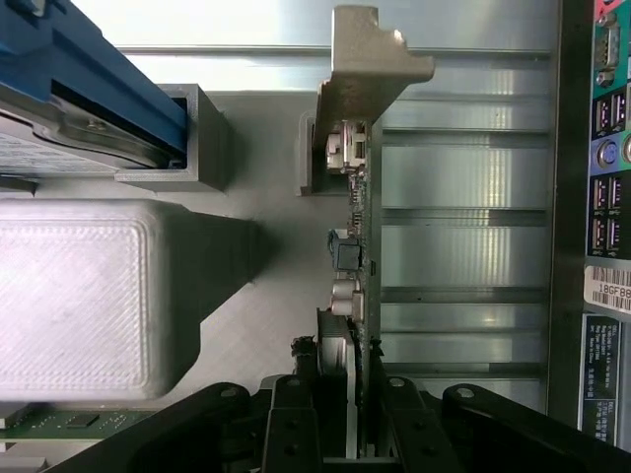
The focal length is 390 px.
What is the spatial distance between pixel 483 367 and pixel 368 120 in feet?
0.491

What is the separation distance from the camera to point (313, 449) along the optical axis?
0.248 feet

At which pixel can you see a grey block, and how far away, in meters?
[80,297], 0.051 meters

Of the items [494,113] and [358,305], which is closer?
[358,305]

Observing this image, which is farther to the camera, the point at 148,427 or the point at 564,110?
the point at 564,110

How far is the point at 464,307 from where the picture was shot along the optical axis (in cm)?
19.6

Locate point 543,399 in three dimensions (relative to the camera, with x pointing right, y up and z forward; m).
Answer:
(0.112, -0.078, 0.188)

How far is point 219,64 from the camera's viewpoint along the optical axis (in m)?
0.193

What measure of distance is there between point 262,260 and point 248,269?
0.042 feet

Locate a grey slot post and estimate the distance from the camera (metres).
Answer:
(311, 148), 0.150 metres

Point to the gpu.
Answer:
(357, 247)

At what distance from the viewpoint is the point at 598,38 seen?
170 millimetres

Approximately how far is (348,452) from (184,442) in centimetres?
5.2

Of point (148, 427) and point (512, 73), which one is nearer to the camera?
point (148, 427)

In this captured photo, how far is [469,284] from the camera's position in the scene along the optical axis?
195 mm

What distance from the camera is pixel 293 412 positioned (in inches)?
3.54

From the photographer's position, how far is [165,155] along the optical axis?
0.146 m

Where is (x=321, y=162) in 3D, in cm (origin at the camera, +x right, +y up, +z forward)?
(0.3, 3.4, 16.7)

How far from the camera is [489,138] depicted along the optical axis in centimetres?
19.2

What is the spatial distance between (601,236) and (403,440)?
0.148m
